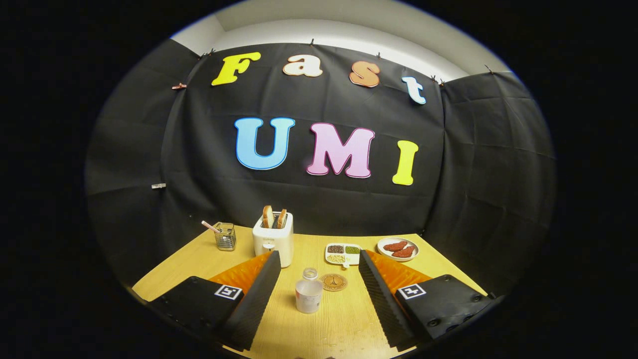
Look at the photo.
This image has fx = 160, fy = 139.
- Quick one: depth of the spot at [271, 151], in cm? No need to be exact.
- around 77 cm
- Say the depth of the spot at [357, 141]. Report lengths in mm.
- around 833 mm
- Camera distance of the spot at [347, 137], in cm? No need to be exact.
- around 82 cm
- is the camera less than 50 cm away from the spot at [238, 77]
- no
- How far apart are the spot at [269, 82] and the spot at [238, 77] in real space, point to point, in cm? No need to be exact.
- around 22 cm
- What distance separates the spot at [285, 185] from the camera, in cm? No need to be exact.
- around 81 cm
